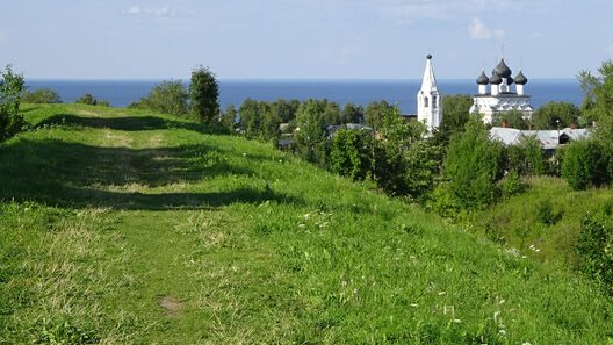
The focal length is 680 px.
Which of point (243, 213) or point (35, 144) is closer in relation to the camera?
point (243, 213)

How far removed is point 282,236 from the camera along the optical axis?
30.4 ft

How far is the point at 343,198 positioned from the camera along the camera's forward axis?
42.0ft

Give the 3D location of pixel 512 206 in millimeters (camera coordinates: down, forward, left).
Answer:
(2577, 52458, -15777)

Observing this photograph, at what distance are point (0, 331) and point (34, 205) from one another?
475 centimetres

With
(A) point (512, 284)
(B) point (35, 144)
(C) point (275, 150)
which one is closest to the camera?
(A) point (512, 284)

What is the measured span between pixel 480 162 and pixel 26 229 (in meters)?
49.1

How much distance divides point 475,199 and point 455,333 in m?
49.7

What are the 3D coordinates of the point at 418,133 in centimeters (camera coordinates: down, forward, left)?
(-285, 4934, -809)

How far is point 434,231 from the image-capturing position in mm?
10904

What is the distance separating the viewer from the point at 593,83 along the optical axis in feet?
202

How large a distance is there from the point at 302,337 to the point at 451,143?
57997 mm

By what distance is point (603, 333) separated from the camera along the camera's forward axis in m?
6.51

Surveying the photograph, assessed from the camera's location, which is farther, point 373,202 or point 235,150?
point 235,150

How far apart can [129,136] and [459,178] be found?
35575 millimetres

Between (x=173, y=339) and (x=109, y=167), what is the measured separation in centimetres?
1064

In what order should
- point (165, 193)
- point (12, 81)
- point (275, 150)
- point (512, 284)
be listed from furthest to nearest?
point (12, 81) → point (275, 150) → point (165, 193) → point (512, 284)

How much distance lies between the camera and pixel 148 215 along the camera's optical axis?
34.4 ft

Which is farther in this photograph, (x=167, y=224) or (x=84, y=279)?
(x=167, y=224)

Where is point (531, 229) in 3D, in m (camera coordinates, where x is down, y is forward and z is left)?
(3.85, 46.36, -15.19)

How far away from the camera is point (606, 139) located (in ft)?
193

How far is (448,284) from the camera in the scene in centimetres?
752

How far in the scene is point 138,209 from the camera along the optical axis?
35.8 feet
